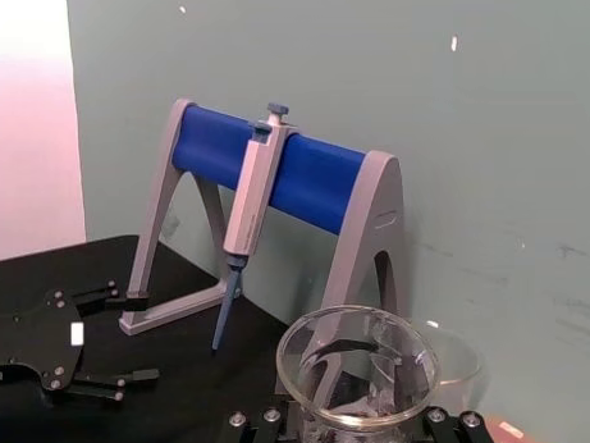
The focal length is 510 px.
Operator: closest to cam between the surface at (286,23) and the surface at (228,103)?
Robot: the surface at (286,23)
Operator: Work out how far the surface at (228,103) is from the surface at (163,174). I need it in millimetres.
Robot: 150 mm
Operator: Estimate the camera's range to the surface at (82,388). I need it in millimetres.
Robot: 364 mm
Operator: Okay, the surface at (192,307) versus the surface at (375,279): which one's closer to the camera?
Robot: the surface at (375,279)
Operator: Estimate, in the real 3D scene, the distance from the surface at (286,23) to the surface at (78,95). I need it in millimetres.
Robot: 629 mm
